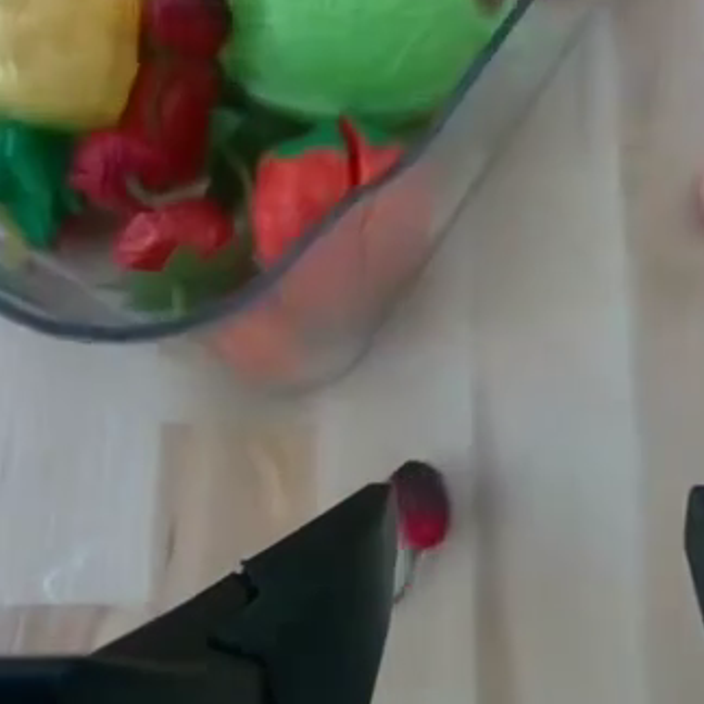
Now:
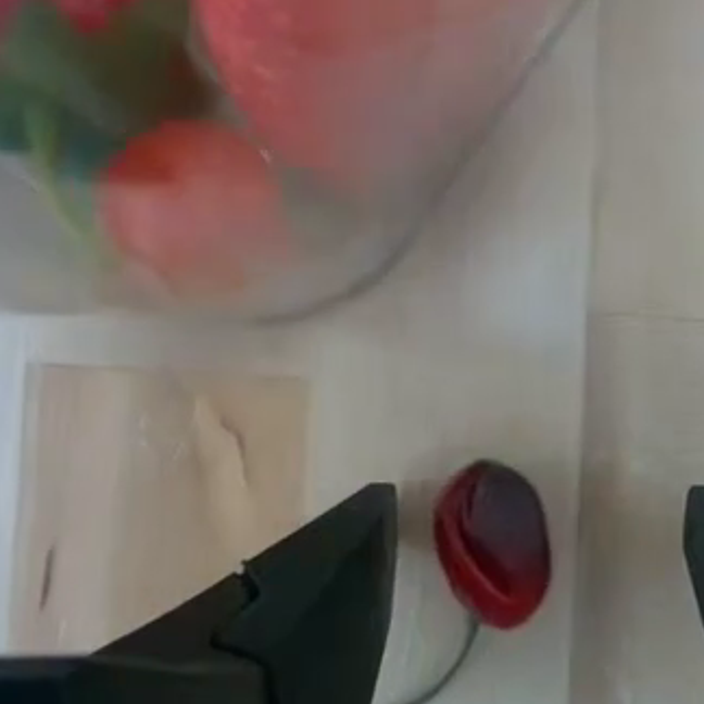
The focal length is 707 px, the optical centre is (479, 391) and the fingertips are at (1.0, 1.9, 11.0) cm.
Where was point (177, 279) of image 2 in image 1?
[244, 367]
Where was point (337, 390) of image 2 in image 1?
[333, 430]
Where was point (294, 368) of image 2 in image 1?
[308, 420]
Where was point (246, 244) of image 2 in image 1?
[282, 350]
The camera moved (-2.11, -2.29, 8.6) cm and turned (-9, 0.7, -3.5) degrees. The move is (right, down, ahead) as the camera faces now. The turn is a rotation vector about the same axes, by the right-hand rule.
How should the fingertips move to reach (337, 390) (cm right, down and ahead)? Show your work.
Same point in image 1: (333, 430)
Lens distortion: small
Without the rotation = (333, 430) rotated by (9, -0.7, 3.5) degrees = (325, 309)
Disparity in y = 309 − 390 = -81 px
Pixels from centre = 309 − 391 = -82 px
Depth = (focal length × move down − pixels from centre × move ahead) ÷ disparity = (707 × (-2.29) − (-82) × 8.6) ÷ (-81) = (-1619.03 − (-705.2)) ÷ (-81) = -913.83 ÷ (-81) = 11.3 cm
Right of the camera = (x − centre x) × depth ÷ focal length = (337 − 479) × 11.3 ÷ 707 = -2.3 cm
Down from the camera = (y − centre y) × depth ÷ focal length = (390 − 391) × 11.3 ÷ 707 = 0.0 cm
Offset = (right, down, depth) − fingertips = (-2.3, 0.0, 11.3) − (1.0, 1.9, 11.0) = (-3.3, -1.9, 0.3) cm
Would the fingertips close on that exact spot? maybe
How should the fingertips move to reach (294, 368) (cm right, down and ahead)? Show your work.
Same point in image 1: (308, 420)
Lens distortion: small
Without the rotation = (308, 420) rotated by (9, -0.7, 3.5) degrees = (300, 298)
Disparity in y = 298 − 368 = -70 px
Pixels from centre = 298 − 391 = -93 px
Depth = (focal length × move down − pixels from centre × move ahead) ÷ disparity = (707 × (-2.29) − (-93) × 8.6) ÷ (-70) = (-1619.03 − (-799.8)) ÷ (-70) = -819.23 ÷ (-70) = 11.7 cm
Right of the camera = (x − centre x) × depth ÷ focal length = (294 − 479) × 11.7 ÷ 707 = -3.1 cm
Down from the camera = (y − centre y) × depth ÷ focal length = (368 − 391) × 11.7 ÷ 707 = -0.4 cm
Offset = (right, down, depth) − fingertips = (-3.1, -0.4, 11.7) − (1.0, 1.9, 11.0) = (-4.1, -2.3, 0.7) cm
Would the fingertips close on that exact spot? no
